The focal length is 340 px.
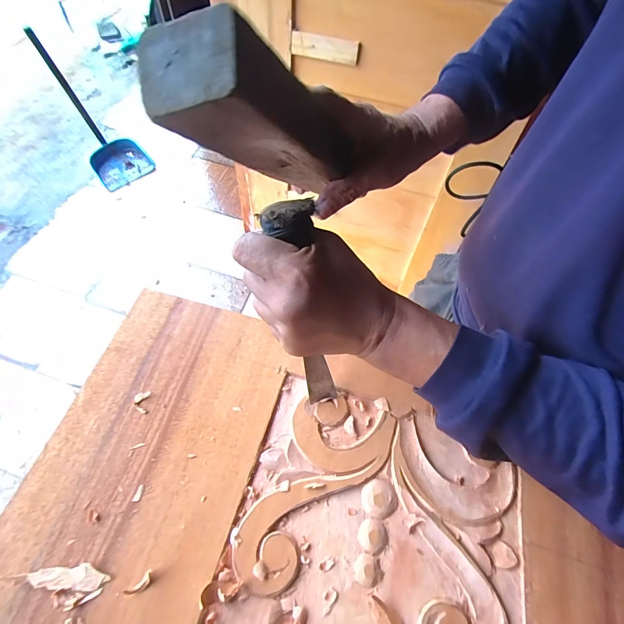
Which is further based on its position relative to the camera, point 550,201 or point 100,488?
point 100,488

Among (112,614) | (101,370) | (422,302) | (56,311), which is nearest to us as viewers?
(112,614)

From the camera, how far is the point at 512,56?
0.313 meters

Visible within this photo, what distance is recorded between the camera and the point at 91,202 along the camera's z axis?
5.077 feet

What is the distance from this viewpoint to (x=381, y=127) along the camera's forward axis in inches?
11.76

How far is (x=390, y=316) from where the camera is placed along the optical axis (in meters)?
0.266

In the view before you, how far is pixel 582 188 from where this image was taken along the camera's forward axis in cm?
22.1

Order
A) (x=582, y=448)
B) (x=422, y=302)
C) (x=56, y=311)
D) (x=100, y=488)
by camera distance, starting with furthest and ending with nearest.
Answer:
(x=56, y=311)
(x=422, y=302)
(x=100, y=488)
(x=582, y=448)

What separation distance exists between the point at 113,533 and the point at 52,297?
1402mm

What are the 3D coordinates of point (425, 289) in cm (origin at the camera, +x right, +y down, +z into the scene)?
(20.3, -4.0, 61.5)

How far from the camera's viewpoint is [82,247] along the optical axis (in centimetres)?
146.8

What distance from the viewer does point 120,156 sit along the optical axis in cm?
166.2

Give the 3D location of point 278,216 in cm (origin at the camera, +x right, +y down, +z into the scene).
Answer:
(-2.3, -6.5, 23.5)

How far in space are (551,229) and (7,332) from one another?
1.644m

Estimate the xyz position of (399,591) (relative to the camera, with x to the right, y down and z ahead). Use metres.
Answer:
(0.067, 0.216, 0.266)

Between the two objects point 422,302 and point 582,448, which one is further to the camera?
point 422,302

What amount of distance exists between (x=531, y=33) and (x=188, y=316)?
1.370 ft

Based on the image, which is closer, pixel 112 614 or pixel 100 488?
pixel 112 614

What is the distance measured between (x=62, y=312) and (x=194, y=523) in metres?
1.371

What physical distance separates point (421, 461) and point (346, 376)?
101 mm

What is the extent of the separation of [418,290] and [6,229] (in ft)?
5.760

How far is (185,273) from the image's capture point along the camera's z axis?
143.4cm

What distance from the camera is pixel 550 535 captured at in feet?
0.922
